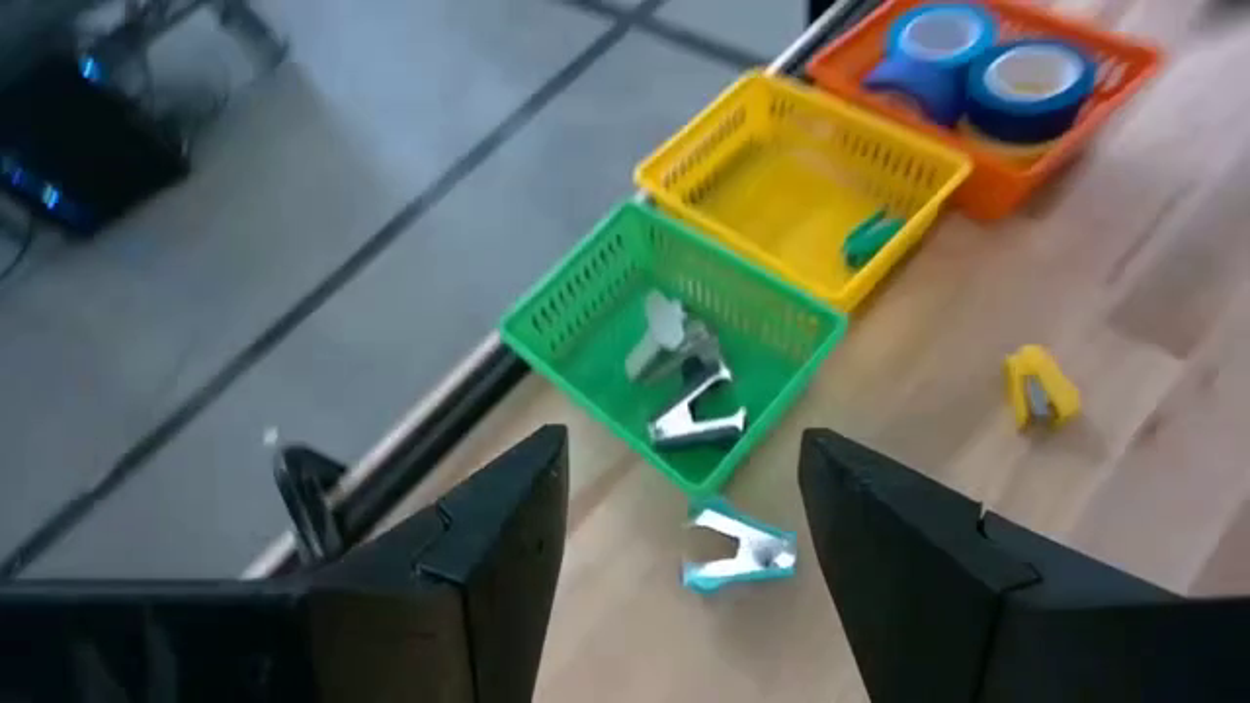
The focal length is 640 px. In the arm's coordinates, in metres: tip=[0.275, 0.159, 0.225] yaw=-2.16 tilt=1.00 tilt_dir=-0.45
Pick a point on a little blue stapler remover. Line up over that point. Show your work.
Little blue stapler remover: pixel (739, 553)
Going straight down, the gripper lands at: (759, 682)
Gap right in the picture ≈ -0.002 m
Gap up in the picture ≈ 0.054 m
Picture right, in the arm's axes = (cos(yaw), sin(yaw)) = (cos(-2.16), sin(-2.16)) = (-0.556, -0.831)
Picture up, in the arm's axes = (-sin(yaw), cos(yaw)) = (0.831, -0.556)
Move = gap right × picture right + gap up × picture up = -0.002 × (-0.556, -0.831) + 0.054 × (0.831, -0.556) = (0.046, -0.028) m
Target = tip + move = (0.275, 0.159) + (0.046, -0.028) = (0.321, 0.131) m
Distance to move = √(0.046² + (-0.028)²) = 0.054 m
Lined up to begin with (within 0.02 m)? 0.054 ≥ 0.02, so no
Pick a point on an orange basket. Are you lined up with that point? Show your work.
Orange basket: pixel (1122, 71)
Going straight down, the gripper lands at: (759, 682)
Gap right in the picture ≈ 0.234 m
Gap up in the picture ≈ 0.278 m
Picture right, in the arm's axes = (cos(yaw), sin(yaw)) = (cos(-2.16), sin(-2.16)) = (-0.556, -0.831)
Picture up, in the arm's axes = (-sin(yaw), cos(yaw)) = (0.831, -0.556)
Move = gap right × picture right + gap up × picture up = 0.234 × (-0.556, -0.831) + 0.278 × (0.831, -0.556) = (0.101, -0.349) m
Target = tip + move = (0.275, 0.159) + (0.101, -0.349) = (0.376, -0.190) m
Distance to move = √(0.101² + (-0.349)²) = 0.363 m
Lined up (within 0.02 m)? 0.363 ≥ 0.02, so no
